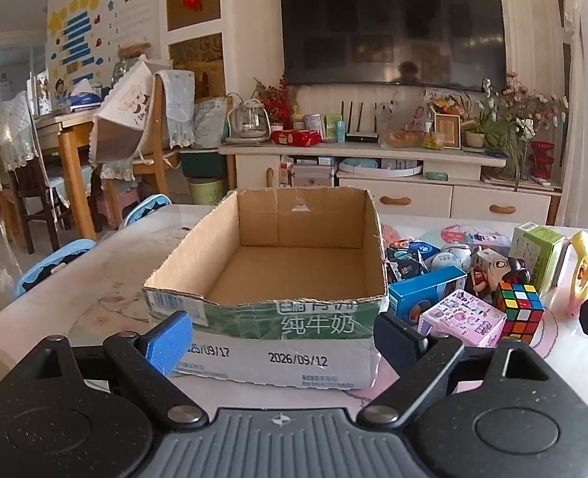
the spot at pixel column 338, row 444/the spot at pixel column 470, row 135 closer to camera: spot at pixel column 338, row 444
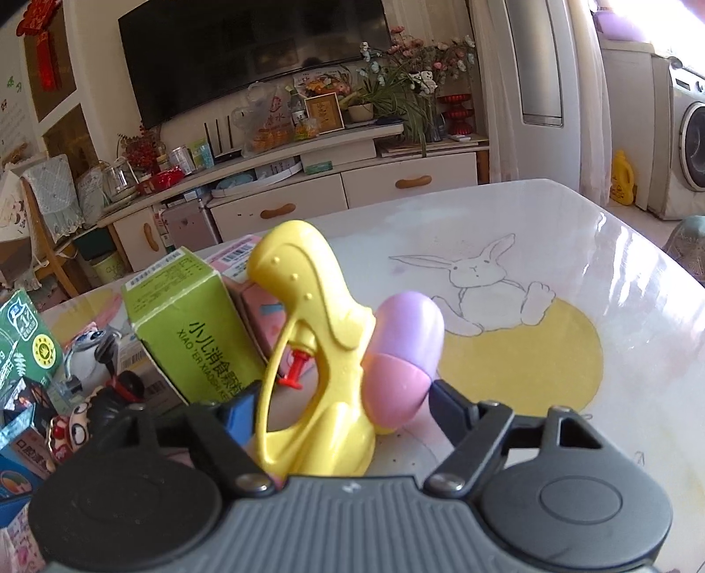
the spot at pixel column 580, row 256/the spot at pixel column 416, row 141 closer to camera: spot at pixel column 580, row 256
